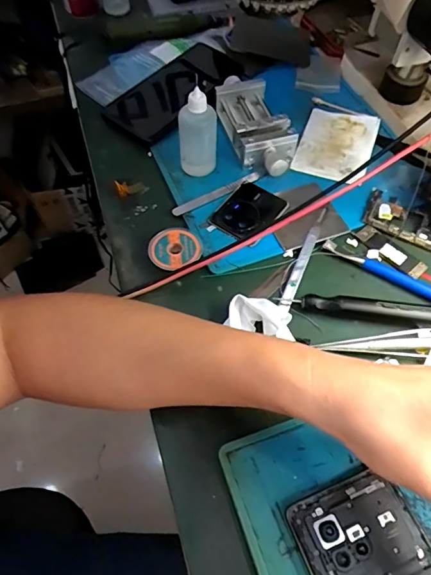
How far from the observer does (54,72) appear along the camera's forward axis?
90.4 centimetres

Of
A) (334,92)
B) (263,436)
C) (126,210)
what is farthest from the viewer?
(334,92)

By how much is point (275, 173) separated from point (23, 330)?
265 millimetres

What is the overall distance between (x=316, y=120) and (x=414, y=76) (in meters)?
0.104

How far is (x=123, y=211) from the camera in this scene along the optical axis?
15.72 inches

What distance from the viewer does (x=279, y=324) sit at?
315 mm

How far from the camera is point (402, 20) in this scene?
359mm

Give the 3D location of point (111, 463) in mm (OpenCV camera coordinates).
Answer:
(-240, 409, 987)

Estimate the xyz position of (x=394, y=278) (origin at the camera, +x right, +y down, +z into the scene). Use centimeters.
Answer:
(15.4, -0.8, 36.5)

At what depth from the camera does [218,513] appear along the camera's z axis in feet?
0.888

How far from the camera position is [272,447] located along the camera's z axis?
288 millimetres

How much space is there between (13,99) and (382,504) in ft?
2.953

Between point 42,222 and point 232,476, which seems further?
point 42,222

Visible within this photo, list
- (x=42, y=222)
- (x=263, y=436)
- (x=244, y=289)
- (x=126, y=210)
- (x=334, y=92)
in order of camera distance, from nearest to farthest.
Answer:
(x=263, y=436), (x=244, y=289), (x=126, y=210), (x=334, y=92), (x=42, y=222)

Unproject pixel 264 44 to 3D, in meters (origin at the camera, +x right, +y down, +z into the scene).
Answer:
(0.064, -0.315, 0.552)

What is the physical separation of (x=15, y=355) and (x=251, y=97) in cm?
34.9

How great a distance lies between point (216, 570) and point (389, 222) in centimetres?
31.0

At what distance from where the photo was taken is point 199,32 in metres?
0.536

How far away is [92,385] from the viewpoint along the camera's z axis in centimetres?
27.9

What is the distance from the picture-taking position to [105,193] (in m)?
0.414

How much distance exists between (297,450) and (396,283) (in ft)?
0.555

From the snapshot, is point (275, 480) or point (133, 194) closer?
point (275, 480)

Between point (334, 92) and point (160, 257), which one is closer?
point (160, 257)
